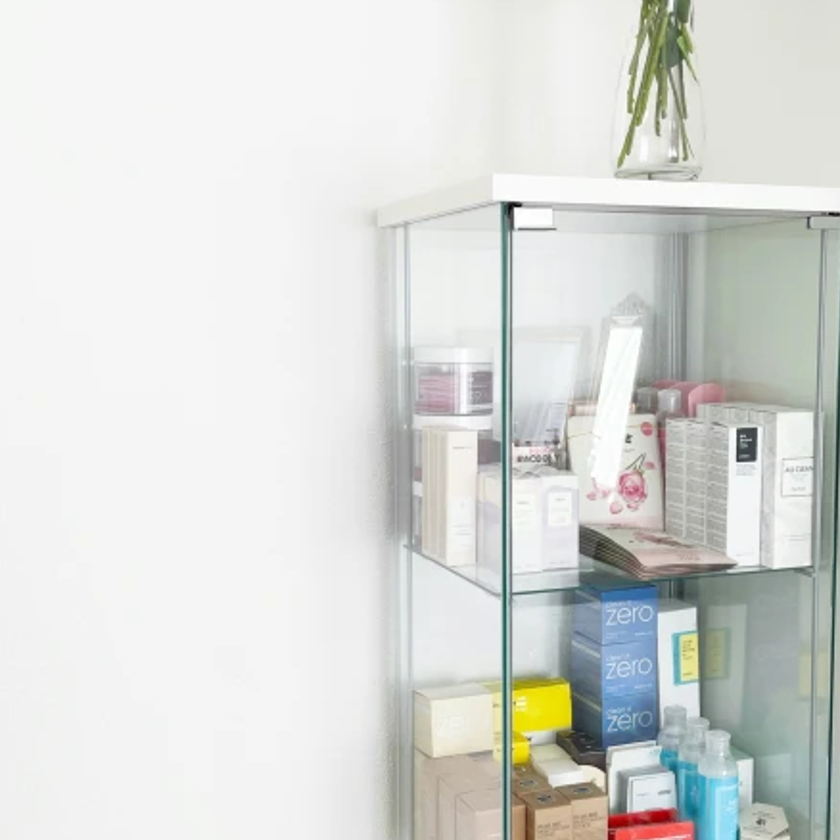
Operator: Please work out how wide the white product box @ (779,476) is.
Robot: 0.2 feet
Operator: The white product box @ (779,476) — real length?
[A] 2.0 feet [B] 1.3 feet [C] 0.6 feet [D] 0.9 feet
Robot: [C]
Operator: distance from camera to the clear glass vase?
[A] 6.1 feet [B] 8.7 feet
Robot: [A]
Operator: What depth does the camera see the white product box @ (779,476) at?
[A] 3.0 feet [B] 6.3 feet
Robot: [B]
